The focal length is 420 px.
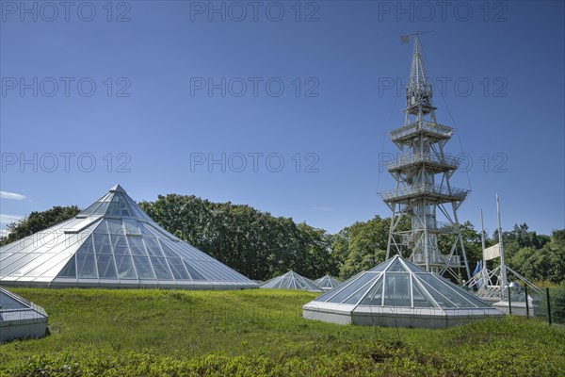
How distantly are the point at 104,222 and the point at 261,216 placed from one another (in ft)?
96.0

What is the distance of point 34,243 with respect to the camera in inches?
1070

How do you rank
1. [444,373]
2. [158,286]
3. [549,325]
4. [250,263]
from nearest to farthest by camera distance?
[444,373] → [549,325] → [158,286] → [250,263]

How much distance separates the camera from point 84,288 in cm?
2120

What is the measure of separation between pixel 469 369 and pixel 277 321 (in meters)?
8.41

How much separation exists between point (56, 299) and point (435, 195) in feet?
111

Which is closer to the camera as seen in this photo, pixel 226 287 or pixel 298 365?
pixel 298 365

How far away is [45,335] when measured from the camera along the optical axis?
42.7 ft

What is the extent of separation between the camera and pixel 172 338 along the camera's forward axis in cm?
1216

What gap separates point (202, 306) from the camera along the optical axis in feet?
62.4

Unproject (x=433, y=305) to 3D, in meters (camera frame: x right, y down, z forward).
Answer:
(5.60, 4.35, 15.73)

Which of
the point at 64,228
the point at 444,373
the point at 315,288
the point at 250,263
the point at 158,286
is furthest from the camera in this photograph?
the point at 250,263

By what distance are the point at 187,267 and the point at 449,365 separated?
20.3 meters

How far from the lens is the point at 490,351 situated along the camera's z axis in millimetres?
10508

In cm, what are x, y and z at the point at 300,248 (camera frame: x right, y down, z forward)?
(249, 810, 5747)

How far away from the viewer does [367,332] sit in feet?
44.8

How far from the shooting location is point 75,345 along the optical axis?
11109 millimetres

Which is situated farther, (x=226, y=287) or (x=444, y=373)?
(x=226, y=287)

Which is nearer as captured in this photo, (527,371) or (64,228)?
(527,371)

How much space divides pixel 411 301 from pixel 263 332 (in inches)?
236

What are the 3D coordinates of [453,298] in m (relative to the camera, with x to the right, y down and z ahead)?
(6.65, 4.27, 16.50)

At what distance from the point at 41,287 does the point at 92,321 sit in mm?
7726

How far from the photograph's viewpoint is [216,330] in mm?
13734
